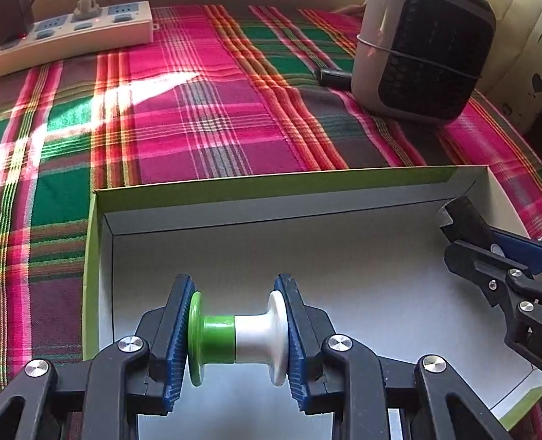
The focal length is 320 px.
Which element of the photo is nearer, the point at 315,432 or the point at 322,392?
the point at 322,392

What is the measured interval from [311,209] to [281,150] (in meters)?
0.05

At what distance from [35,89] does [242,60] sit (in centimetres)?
19.1

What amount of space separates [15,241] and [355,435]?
0.17 metres

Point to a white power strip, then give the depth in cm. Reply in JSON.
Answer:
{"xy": [42, 46], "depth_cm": 20.8}

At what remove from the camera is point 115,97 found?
20.3 centimetres

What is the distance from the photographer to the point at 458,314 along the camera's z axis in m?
0.16

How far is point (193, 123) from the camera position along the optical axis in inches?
7.89

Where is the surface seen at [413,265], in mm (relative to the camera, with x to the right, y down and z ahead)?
(82, 27, 168)

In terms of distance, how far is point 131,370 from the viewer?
6.7 cm

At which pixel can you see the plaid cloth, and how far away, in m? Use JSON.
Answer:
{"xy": [180, 109], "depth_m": 0.205}

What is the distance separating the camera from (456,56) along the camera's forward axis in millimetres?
193

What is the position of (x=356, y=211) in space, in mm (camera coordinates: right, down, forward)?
(50, -4, 179)

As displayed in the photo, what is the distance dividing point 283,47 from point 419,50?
0.15 meters

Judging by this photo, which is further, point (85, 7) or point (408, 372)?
point (85, 7)

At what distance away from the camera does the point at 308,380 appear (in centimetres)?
7.2

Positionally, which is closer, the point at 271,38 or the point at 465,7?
the point at 465,7

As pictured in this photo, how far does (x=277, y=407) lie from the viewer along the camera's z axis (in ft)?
0.38

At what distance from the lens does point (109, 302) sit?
121 millimetres

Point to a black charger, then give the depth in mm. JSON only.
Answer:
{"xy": [9, 9], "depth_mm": 173}
